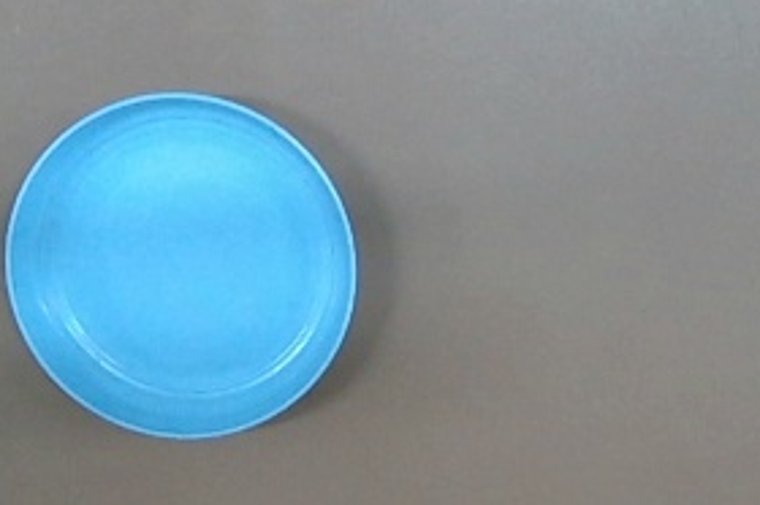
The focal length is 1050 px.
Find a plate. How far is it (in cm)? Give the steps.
Location: (177, 237)
Edge pixels: (57, 141), (306, 390)
Apparent span = √((306 − 57)² + (390 − 141)²) = 352 px
Physical span ≈ 19.5 cm
Distance = focal length × physical span ÷ apparent span = 1050 × 19.5 ÷ 352 = 58.2 cm
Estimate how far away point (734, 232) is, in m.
0.600
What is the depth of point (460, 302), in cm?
60.8
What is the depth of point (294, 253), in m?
0.594
